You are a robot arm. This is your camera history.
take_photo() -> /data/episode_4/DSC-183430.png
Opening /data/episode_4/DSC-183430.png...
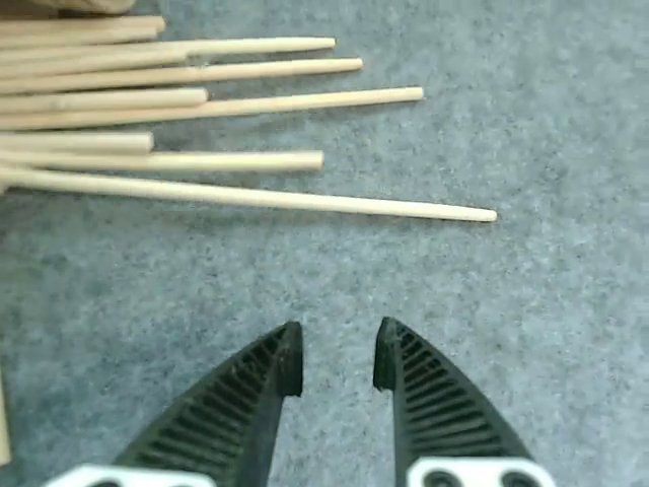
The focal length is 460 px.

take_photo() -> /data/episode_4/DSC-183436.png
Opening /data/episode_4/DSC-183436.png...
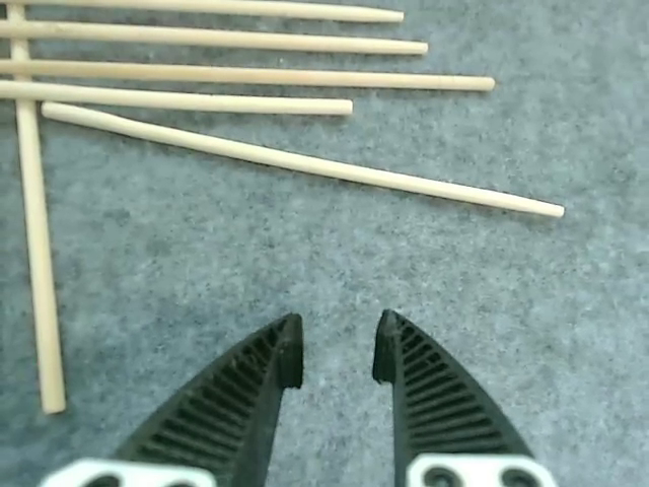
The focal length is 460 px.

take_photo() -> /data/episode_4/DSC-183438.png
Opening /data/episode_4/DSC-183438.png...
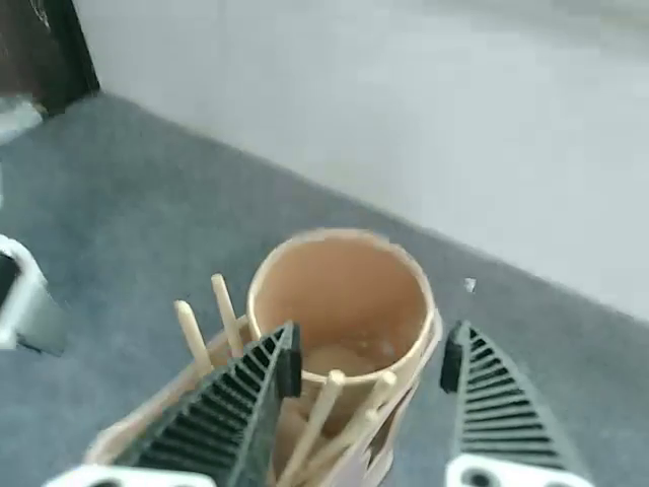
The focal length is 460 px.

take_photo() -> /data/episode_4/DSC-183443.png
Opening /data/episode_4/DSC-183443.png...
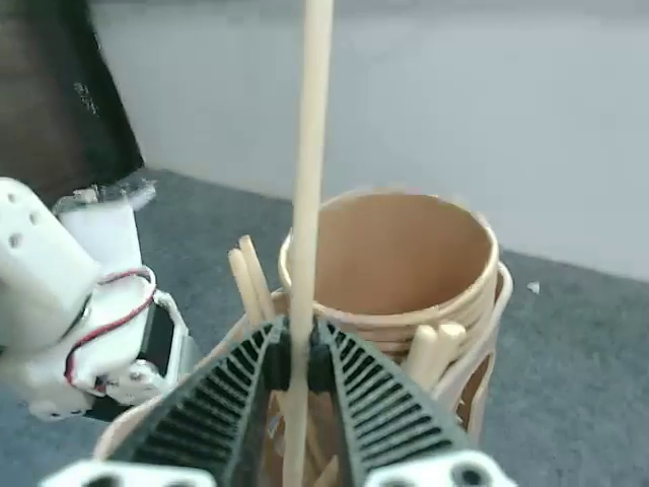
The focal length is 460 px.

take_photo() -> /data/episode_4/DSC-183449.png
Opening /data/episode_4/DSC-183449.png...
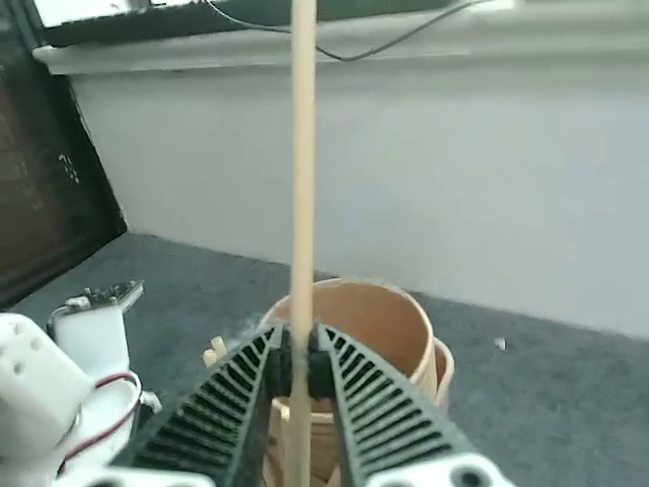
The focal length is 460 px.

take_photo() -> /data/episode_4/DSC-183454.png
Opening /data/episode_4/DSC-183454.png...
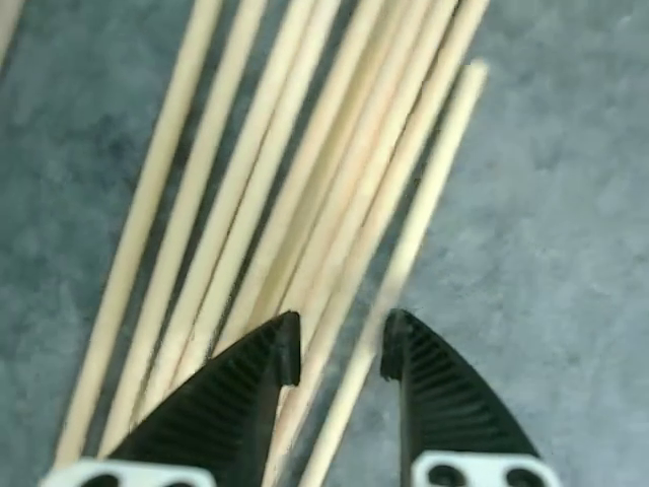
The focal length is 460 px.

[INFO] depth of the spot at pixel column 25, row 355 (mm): 130
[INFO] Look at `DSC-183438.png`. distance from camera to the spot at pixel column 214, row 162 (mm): 557
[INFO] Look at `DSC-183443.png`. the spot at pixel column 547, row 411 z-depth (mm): 307
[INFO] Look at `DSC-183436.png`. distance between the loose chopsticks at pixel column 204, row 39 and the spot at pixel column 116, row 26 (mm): 31
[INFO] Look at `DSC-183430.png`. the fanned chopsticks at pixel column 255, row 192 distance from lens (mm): 167
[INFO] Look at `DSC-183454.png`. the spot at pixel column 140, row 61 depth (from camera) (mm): 125
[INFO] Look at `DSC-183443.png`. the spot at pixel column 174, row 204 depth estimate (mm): 571
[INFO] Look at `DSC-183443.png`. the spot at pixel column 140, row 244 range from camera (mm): 505
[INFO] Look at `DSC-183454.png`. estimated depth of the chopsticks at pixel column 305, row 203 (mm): 131
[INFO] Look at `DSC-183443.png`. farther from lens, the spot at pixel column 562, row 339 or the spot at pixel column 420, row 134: spot at pixel column 420, row 134
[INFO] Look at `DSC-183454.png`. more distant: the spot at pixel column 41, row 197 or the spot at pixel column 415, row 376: spot at pixel column 41, row 197
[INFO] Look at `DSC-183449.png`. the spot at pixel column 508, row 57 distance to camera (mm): 332
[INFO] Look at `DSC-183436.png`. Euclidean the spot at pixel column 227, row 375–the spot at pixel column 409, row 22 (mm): 168
